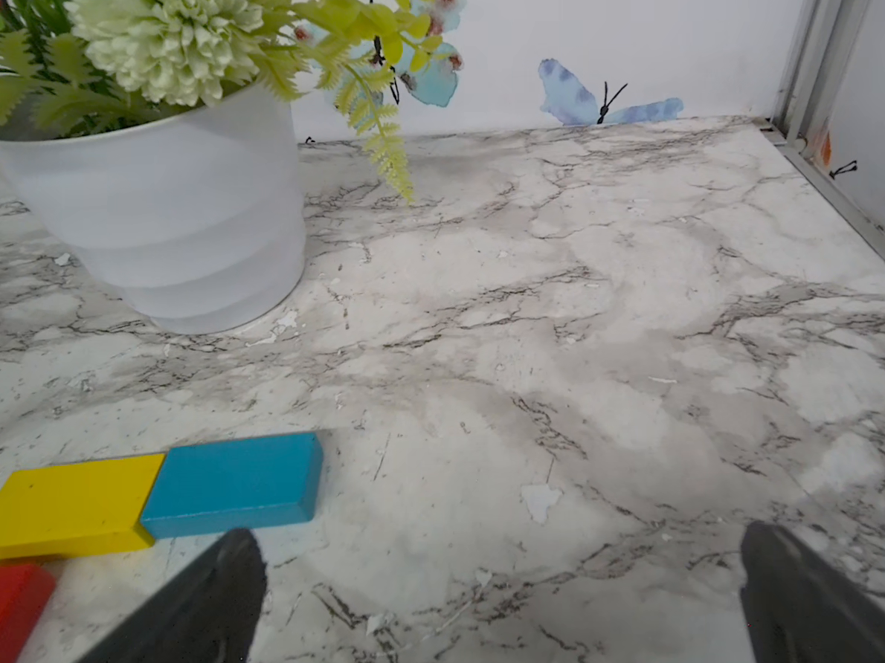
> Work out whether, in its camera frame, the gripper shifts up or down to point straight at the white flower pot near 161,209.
up
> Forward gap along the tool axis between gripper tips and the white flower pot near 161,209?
13.3 cm
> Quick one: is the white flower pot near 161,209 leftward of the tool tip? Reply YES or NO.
YES
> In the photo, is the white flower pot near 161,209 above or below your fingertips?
above
